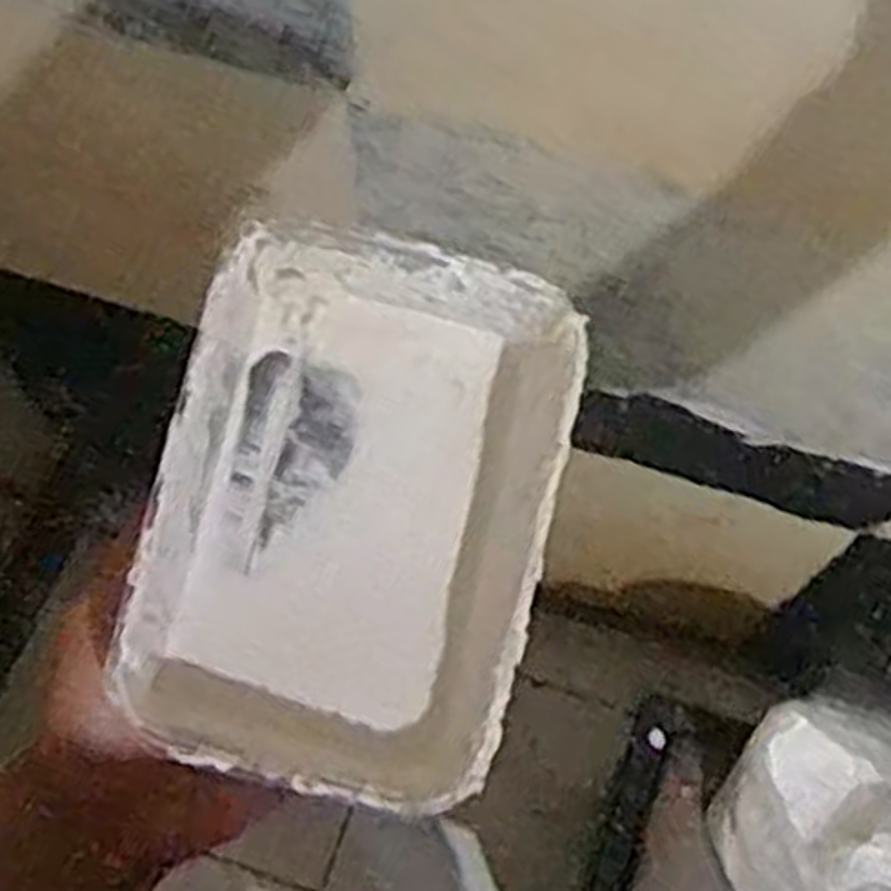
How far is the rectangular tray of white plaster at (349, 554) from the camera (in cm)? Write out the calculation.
Endpoints: (420, 243), (282, 787)
True span ≈ 17.9 cm
Apparent span = √((420 − 282)² + (787 − 243)²) = 561 px
Focal length ≈ 1310 px
Depth = focal length × true span ÷ apparent span = 1310 × 17.9 ÷ 561 = 41.8 cm
